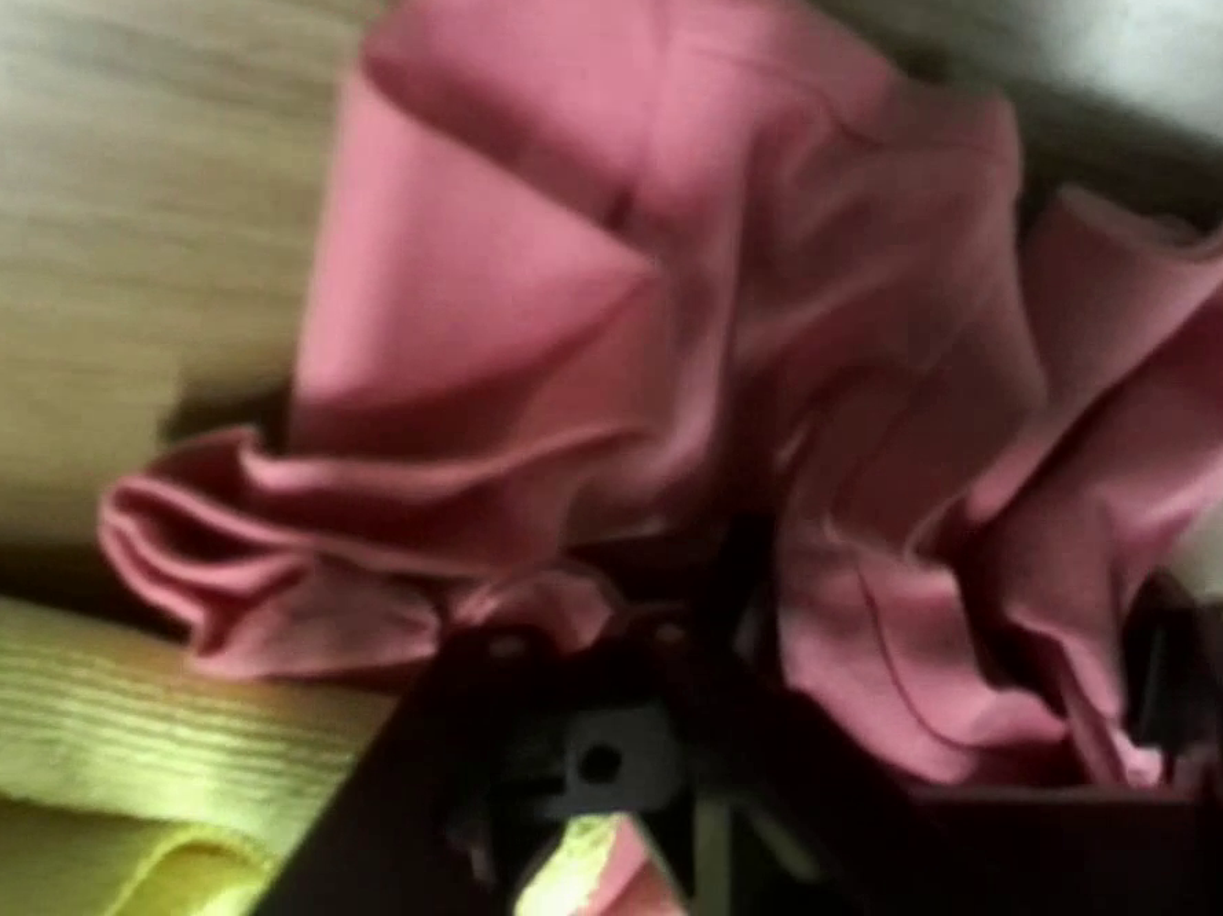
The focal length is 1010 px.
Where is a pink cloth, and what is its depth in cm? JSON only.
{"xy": [692, 306], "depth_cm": 11.3}
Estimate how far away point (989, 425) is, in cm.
12.3
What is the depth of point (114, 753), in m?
0.126
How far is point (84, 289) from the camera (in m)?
0.104
